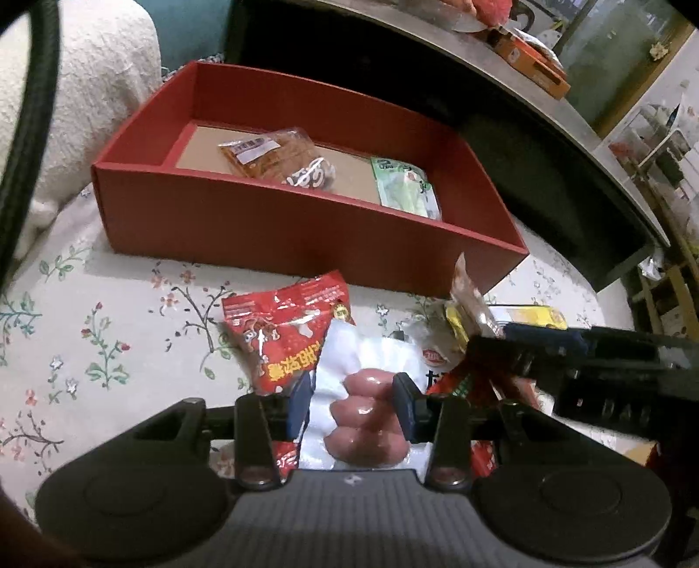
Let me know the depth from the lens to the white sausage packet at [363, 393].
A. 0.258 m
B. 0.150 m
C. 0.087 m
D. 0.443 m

B

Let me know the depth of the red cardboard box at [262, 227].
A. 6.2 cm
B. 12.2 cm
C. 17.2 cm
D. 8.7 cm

C

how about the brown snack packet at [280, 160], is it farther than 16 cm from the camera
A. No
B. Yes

B

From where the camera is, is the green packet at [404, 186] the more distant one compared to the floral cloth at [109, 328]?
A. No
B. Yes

B

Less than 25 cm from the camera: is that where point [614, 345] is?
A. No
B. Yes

B

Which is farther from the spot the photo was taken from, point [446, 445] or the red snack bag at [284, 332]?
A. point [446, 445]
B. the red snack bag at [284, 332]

B

